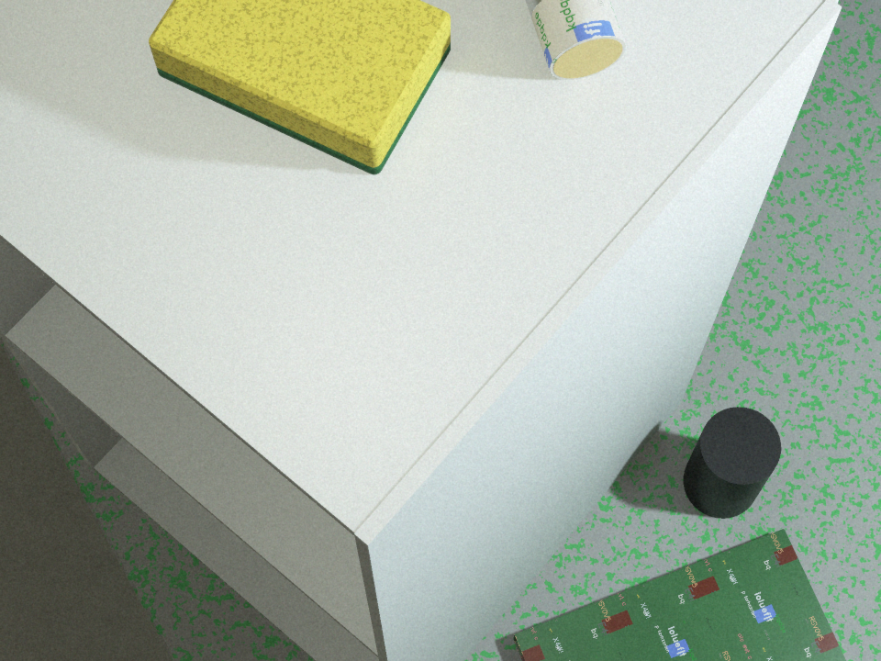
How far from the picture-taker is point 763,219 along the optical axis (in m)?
1.32

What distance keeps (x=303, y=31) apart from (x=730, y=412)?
542 mm

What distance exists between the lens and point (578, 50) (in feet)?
2.37

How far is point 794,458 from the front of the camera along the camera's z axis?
1.25 meters

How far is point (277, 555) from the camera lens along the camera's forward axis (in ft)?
3.12

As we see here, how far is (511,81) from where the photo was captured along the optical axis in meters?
0.75

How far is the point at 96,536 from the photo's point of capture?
2.04m

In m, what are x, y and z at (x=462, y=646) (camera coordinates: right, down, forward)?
(0.014, 0.203, 1.143)

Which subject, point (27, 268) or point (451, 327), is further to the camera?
point (27, 268)

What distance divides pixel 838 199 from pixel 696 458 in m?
0.26

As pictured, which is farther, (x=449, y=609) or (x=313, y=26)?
(x=449, y=609)

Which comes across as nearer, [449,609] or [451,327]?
[451,327]

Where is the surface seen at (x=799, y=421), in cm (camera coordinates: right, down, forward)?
(25.5, 6.5, 126.4)

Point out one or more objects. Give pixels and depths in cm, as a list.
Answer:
- cylinder (731, 462): 116.1 cm

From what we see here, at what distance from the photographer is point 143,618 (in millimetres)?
2009

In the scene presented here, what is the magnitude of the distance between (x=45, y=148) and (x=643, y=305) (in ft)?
0.94

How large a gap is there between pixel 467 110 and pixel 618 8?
8.1cm

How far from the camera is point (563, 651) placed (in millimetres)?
1190
